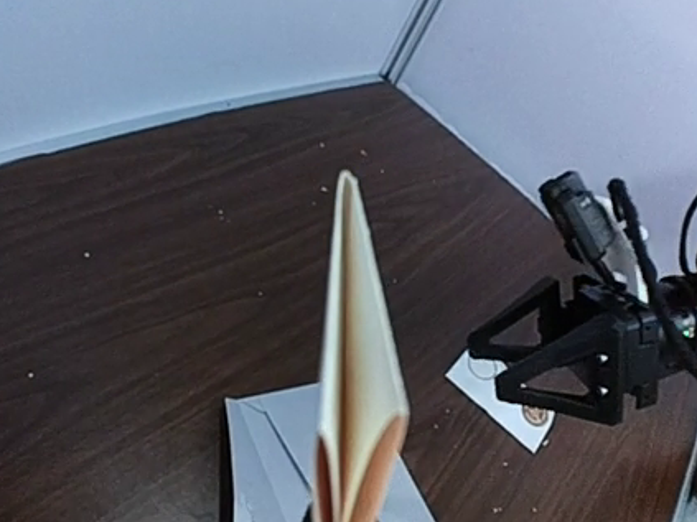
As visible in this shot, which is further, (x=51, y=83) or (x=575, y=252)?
(x=51, y=83)

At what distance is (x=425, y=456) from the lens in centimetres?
43.6

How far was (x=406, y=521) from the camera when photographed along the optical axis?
389 millimetres

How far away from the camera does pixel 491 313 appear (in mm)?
593

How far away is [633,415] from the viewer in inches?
22.61

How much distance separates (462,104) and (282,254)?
0.509 metres

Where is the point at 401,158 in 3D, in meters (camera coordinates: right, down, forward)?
(0.071, -0.136, 0.733)

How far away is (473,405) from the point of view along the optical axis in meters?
0.494

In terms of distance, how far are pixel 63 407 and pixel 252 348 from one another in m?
0.159

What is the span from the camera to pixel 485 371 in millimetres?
526

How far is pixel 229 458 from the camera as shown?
37.0 centimetres

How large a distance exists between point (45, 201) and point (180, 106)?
23.0 centimetres

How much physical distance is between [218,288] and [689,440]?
59.0cm

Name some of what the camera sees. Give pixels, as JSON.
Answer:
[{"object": "folded cream letter", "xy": [355, 382]}, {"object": "small white sticker strip", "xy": [509, 402]}]

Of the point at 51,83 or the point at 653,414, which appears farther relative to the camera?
the point at 653,414

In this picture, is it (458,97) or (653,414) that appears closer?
(653,414)

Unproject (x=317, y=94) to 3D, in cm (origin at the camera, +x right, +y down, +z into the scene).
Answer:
(-4.4, -23.6, 76.3)

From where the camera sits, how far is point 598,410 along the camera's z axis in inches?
11.59
